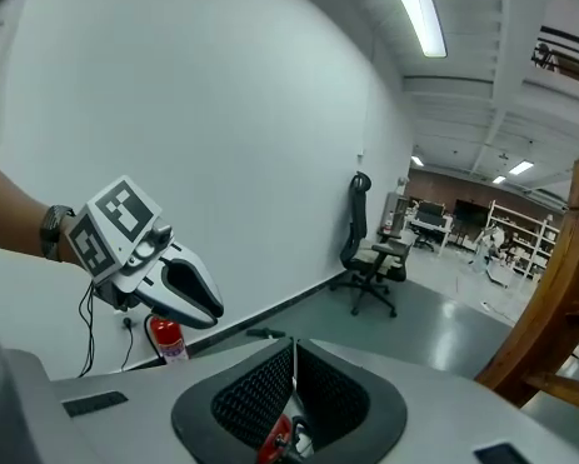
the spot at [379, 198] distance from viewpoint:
2.19 metres
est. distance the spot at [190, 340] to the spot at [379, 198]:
2.35 metres
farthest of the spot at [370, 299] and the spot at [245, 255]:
The spot at [370, 299]
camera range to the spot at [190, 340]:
0.88 metres
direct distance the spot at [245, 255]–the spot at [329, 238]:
0.84 metres
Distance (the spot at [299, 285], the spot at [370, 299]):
0.80 metres
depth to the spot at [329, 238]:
1.62 metres
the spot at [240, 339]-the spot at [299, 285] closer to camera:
The spot at [240, 339]
